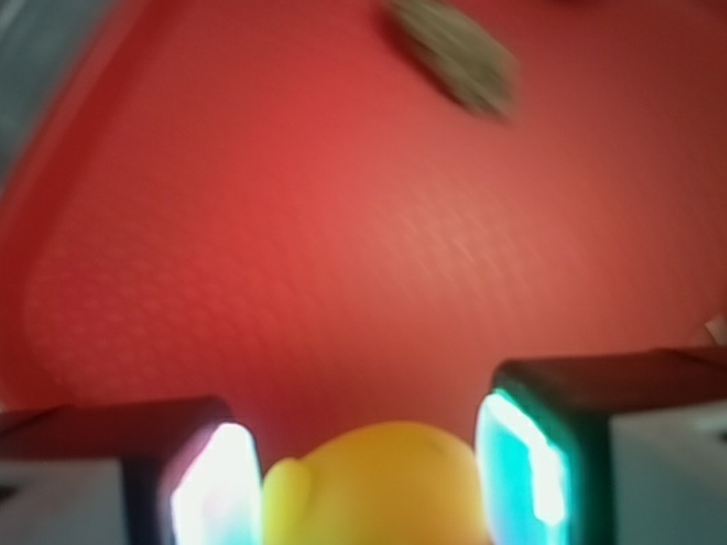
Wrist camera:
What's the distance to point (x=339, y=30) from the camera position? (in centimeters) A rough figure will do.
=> Around 17 cm.
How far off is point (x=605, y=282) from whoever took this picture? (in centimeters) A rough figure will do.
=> Around 16 cm.
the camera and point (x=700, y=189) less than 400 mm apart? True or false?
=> True.
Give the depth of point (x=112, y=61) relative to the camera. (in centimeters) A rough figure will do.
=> Around 16 cm.
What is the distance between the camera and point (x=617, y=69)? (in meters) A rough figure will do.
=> Around 0.17 m.
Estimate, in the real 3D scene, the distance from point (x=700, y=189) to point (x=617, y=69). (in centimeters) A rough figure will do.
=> Around 6 cm.
